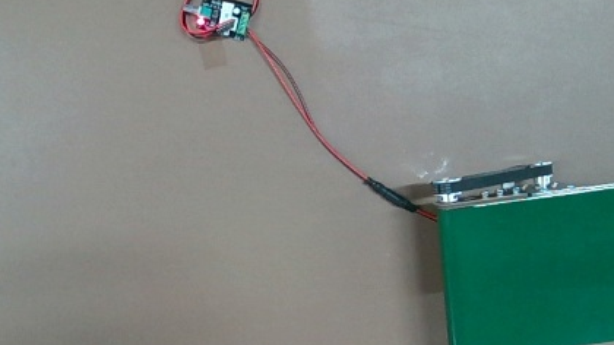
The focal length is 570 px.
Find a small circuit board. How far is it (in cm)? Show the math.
Pixel: (218, 10)
Endpoints: (199, 10), (247, 23)
Apparent span = sqrt((247 - 199)^2 + (23 - 10)^2) = 50 px
True span ≈ 4.8 cm
Distance = focal length * true span / apparent span = 570 * 4.8 / 50 = 54.7 cm
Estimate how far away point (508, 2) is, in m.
0.550
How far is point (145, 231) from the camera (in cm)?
59.7
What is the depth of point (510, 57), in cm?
55.9
